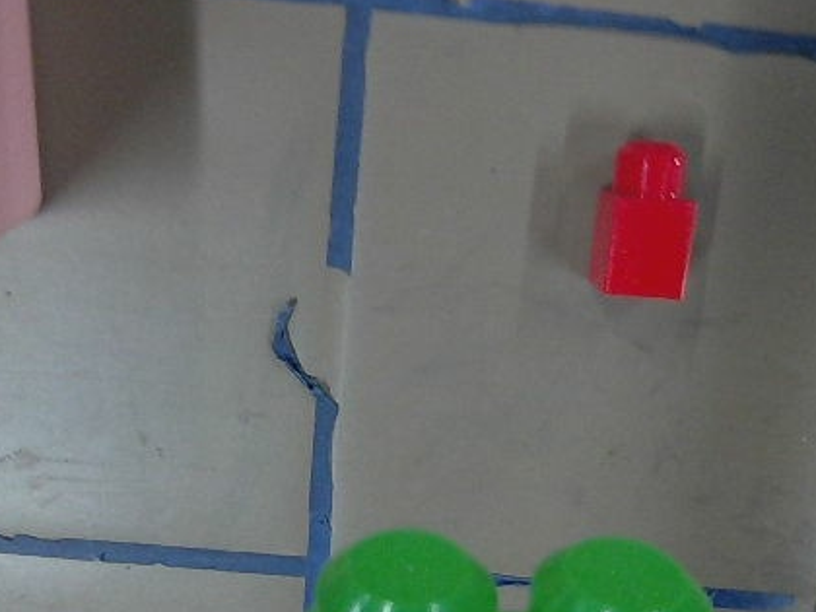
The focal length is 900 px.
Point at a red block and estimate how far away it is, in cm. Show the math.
Pixel: (647, 218)
Endpoints: (637, 295), (655, 143)
Span in the image = √((655 − 637)² + (295 − 143)²) = 153 px
Physical span ≈ 5.7 cm
Distance from the camera = focal length × physical span ÷ span in the image = 900 × 5.7 ÷ 153 = 33.5 cm
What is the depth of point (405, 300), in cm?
37.1
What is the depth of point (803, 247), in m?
0.371
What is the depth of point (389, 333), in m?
0.375
